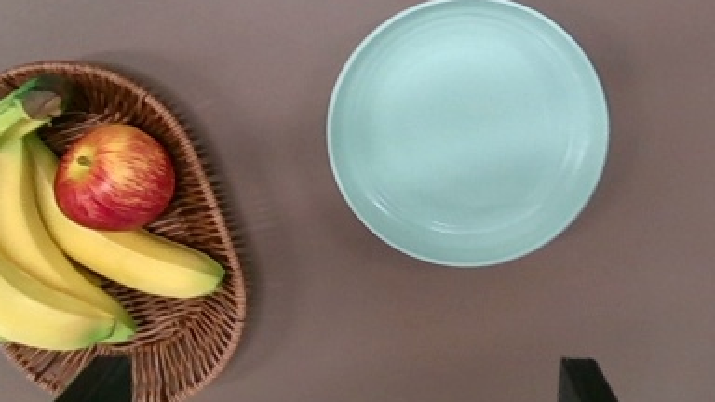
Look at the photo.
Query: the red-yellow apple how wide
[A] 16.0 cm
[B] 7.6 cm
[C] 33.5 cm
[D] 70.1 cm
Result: B
